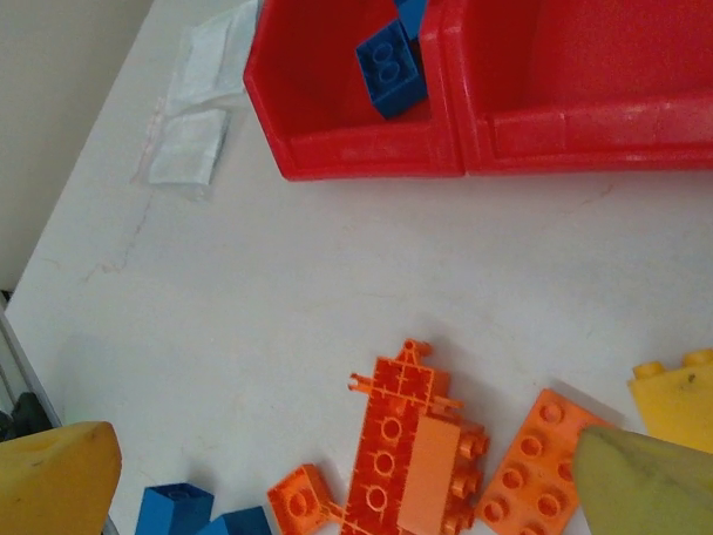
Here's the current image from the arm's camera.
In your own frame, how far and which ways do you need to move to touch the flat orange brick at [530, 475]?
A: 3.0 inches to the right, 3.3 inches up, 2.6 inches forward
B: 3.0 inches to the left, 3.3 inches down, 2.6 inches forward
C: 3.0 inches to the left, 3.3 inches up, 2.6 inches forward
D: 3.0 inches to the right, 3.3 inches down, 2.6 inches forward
D

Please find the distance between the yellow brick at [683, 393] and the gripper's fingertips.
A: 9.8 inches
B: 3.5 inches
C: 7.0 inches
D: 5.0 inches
D

